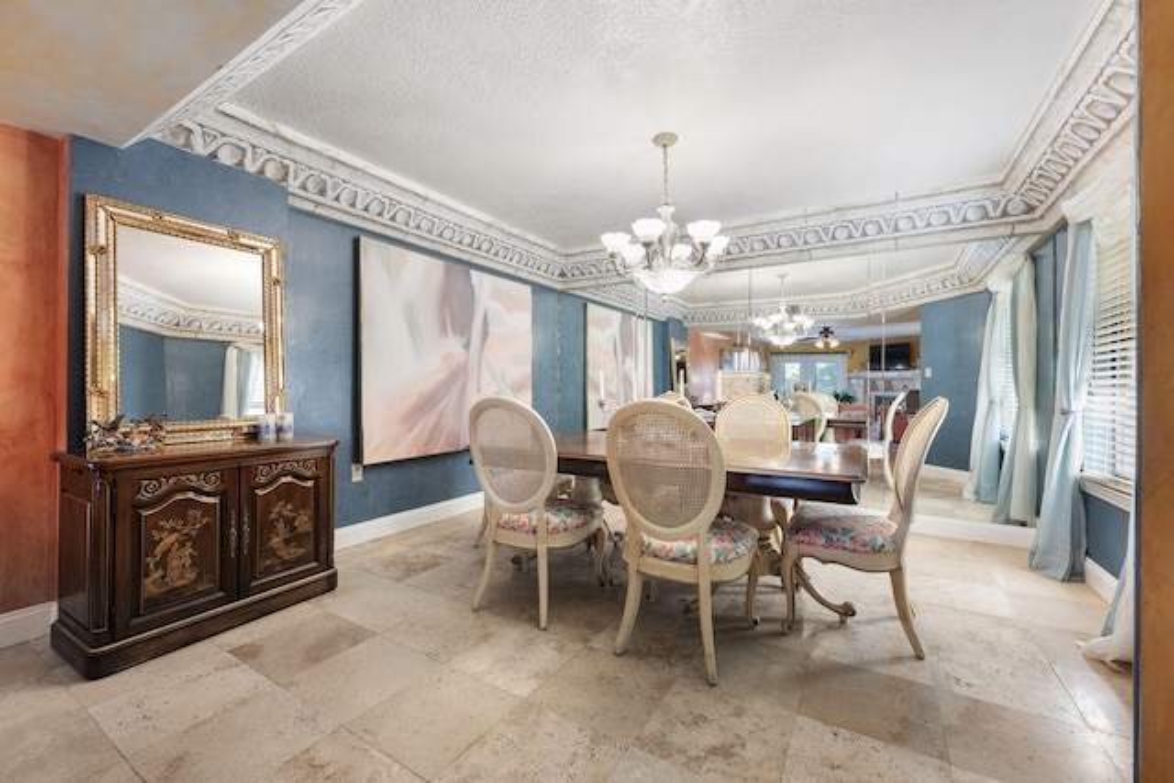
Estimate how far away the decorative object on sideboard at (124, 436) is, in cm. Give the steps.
Endpoints: (85, 435), (165, 432)
Real size: about 34.8 cm
Size in pixels = sqrt((165 - 85)^2 + (435 - 432)^2) = 80 px
Focal length: about 470 px
Distance from the camera = focal length * real size / size in pixels = 470 * 34.8 / 80 = 204.4 cm
